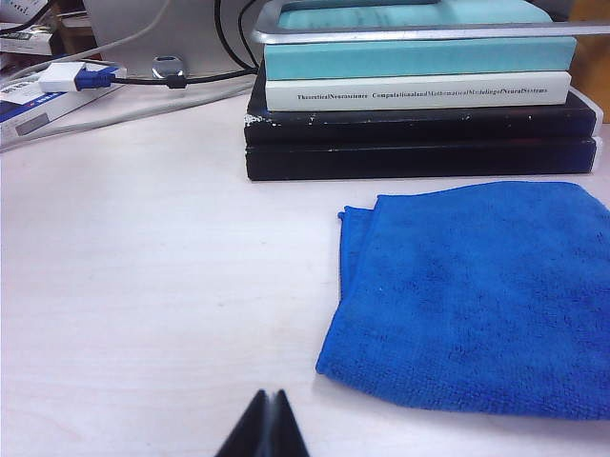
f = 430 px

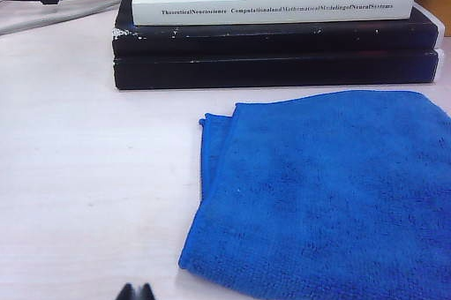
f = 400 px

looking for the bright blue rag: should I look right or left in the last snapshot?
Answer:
Right
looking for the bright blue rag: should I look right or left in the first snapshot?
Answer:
Right
